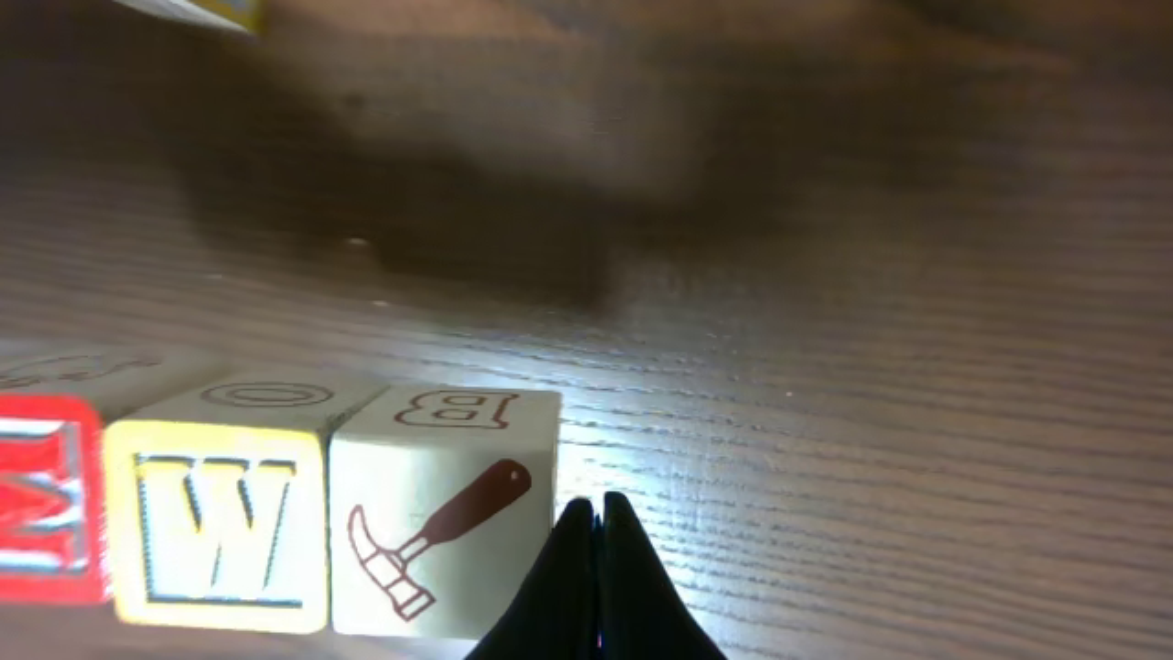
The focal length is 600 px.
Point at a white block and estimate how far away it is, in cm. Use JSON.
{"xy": [440, 523], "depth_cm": 8.2}
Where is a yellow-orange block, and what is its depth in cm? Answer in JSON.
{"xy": [219, 523], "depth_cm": 8.3}
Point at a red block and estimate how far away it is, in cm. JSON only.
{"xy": [44, 505], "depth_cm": 8.6}
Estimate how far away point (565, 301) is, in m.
0.150
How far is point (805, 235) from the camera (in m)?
0.138
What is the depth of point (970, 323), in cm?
13.6
